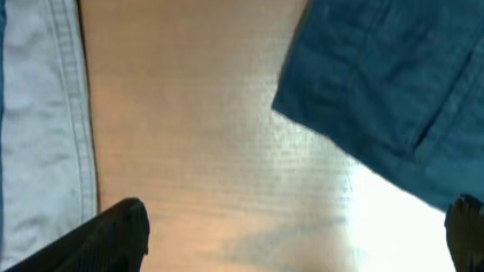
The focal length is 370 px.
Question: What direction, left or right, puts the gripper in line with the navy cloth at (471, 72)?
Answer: It's right for the navy cloth at (471, 72).

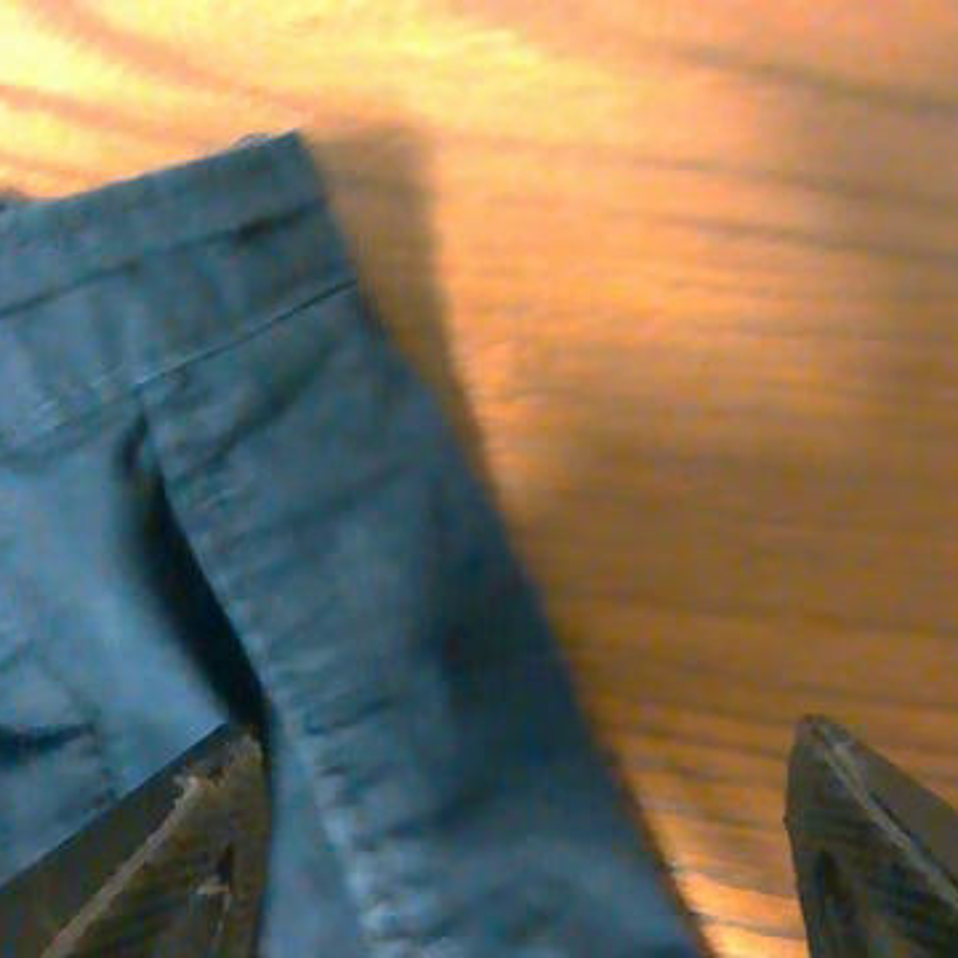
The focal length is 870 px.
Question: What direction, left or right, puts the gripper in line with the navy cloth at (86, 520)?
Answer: It's left for the navy cloth at (86, 520).

